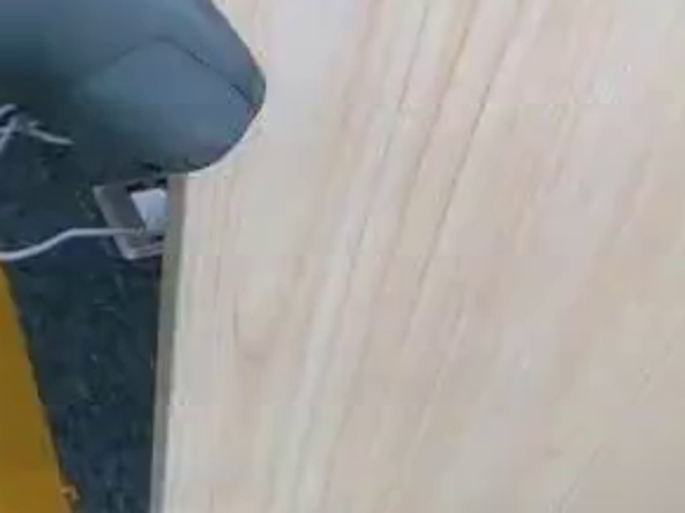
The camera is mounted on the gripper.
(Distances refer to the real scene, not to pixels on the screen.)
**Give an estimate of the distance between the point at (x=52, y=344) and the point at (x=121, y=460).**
They're about 14.5 centimeters apart.

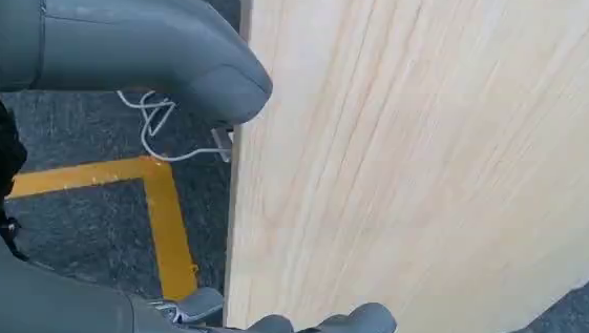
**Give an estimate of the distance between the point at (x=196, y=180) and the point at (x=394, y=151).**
They're about 74.5 centimeters apart.

